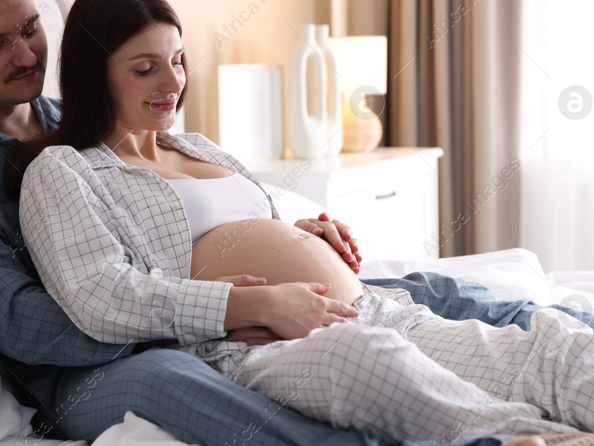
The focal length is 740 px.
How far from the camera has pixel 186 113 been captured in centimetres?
262

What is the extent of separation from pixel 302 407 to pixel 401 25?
256cm

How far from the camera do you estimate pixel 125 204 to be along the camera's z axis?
4.28ft

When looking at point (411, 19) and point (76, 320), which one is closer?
point (76, 320)

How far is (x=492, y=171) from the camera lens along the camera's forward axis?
3.14 metres

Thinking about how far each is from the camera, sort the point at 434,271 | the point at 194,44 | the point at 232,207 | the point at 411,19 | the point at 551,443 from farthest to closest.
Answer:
1. the point at 411,19
2. the point at 194,44
3. the point at 434,271
4. the point at 232,207
5. the point at 551,443

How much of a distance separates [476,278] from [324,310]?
59 centimetres

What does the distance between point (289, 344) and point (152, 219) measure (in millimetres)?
393

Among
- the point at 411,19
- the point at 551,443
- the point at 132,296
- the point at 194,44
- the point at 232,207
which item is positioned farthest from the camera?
the point at 411,19

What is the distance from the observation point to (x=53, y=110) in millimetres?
1624

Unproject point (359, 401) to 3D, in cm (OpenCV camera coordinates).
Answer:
(8, 22, 92)

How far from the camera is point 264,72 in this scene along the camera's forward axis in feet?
9.16

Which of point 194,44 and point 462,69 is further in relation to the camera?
point 462,69

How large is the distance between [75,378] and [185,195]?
0.38 metres

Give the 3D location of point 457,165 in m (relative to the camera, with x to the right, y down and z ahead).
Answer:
(0.71, -0.25, 3.29)

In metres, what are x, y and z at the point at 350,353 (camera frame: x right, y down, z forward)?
(0.07, 0.16, 0.92)

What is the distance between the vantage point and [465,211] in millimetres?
3295

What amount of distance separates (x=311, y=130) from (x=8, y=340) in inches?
70.5

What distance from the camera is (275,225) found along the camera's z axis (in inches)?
55.0

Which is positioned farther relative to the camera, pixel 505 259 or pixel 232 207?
pixel 505 259

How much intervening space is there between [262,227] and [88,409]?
0.45 m

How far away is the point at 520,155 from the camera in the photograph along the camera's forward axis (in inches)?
123

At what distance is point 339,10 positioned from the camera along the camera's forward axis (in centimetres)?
329
